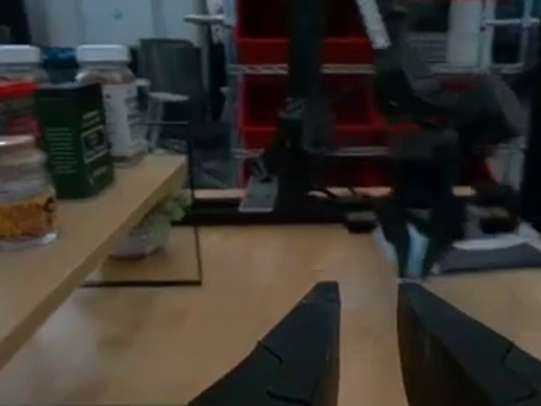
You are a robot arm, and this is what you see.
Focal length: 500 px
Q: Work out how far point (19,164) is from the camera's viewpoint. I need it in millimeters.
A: 291 mm.
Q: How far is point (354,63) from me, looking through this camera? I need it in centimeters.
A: 203.3 cm.
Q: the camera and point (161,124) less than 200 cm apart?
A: Nope.
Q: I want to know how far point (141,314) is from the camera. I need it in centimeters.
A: 50.7 cm.
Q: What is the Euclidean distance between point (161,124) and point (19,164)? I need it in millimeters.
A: 3146 mm.
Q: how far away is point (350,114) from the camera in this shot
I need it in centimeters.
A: 211.4 cm.
